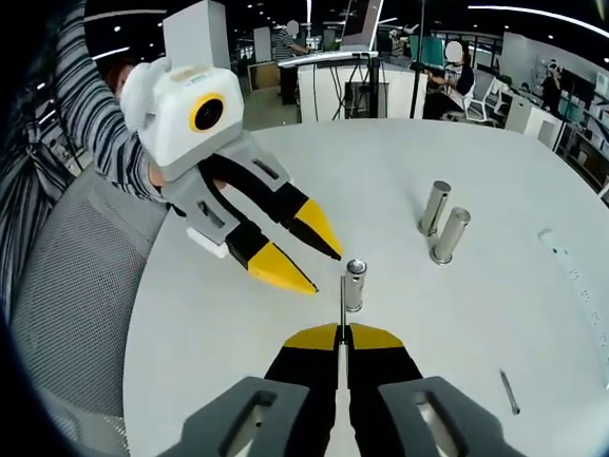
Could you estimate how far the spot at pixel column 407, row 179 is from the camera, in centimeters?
From the viewpoint of this photo, the spot at pixel column 407, row 179 is 30.9 centimeters away.
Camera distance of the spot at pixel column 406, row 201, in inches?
The distance between the lens and the spot at pixel column 406, row 201 is 10.8 inches.
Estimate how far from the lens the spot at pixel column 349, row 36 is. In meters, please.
The spot at pixel column 349, row 36 appears at a camera distance of 0.552 meters.
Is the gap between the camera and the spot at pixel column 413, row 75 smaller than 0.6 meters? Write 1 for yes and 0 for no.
0
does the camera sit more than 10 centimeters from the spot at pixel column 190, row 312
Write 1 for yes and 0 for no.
1
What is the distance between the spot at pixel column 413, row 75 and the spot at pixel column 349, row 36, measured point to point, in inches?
From the spot at pixel column 413, row 75 to the spot at pixel column 349, row 36 it is 53.4 inches.
